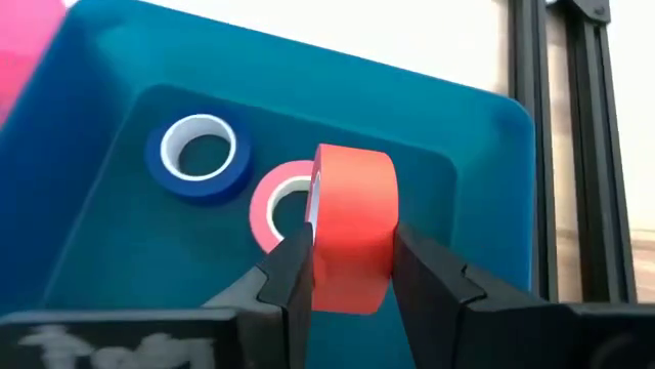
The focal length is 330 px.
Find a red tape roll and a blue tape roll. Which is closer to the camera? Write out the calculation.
Red tape roll: pixel (351, 215), depth ≈ 9.6 cm
Blue tape roll: pixel (215, 188), depth ≈ 18.9 cm
Compare the depths: 9.6 < 18.9
Closer to the camera: red tape roll
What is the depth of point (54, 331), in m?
0.035
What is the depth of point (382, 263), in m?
0.097
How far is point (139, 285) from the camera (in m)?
0.196
